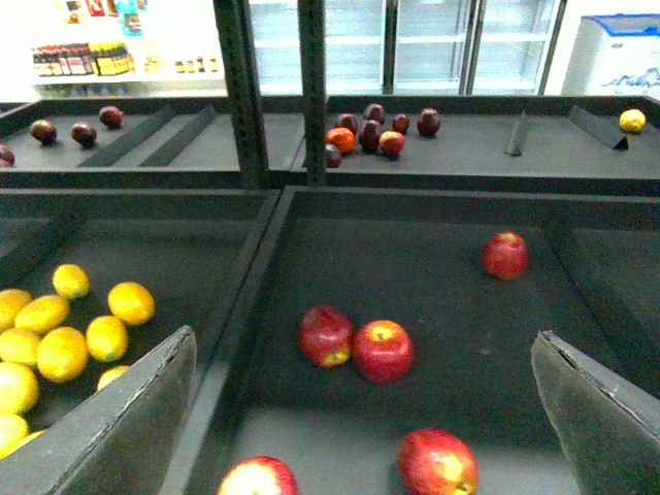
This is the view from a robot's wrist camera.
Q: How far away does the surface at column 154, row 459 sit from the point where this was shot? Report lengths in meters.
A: 0.081 meters
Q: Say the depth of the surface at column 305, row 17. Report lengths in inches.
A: 30.8 inches
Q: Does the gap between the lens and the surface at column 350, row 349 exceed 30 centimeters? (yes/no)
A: yes
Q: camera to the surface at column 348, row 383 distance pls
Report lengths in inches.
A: 23.0 inches
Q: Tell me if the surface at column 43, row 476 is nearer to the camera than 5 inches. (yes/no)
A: yes
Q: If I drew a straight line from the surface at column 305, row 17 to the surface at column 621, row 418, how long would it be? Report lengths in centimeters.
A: 86.4 centimeters
